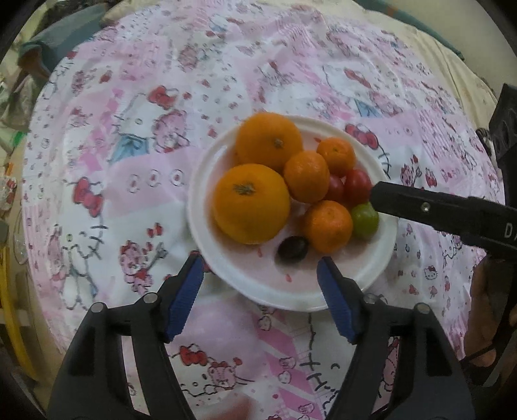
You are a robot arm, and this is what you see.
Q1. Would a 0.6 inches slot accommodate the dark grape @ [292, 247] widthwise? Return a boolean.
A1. False

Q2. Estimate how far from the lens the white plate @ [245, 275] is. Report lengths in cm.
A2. 14.3 centimeters.

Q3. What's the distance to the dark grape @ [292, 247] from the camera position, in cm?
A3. 16.0 centimeters.

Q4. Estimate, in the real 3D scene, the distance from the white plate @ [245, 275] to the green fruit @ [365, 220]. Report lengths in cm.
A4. 11.2 centimeters.

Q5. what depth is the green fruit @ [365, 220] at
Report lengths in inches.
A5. 6.2 inches.

